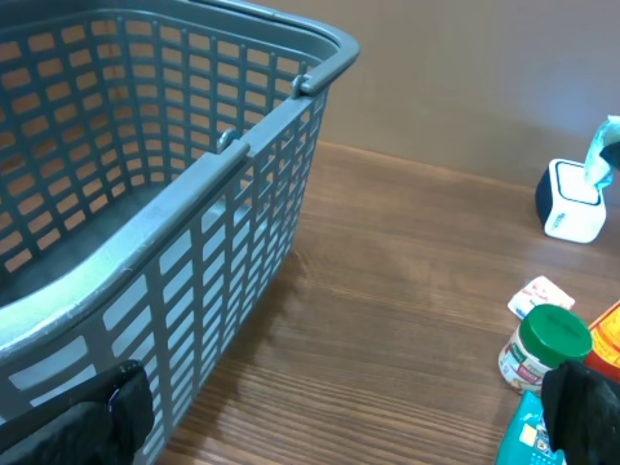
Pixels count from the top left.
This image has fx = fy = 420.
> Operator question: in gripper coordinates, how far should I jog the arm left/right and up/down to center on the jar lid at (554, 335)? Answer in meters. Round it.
Go 0.20m to the right and 0.20m down.
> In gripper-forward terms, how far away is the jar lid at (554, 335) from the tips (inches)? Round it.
Something like 10in.
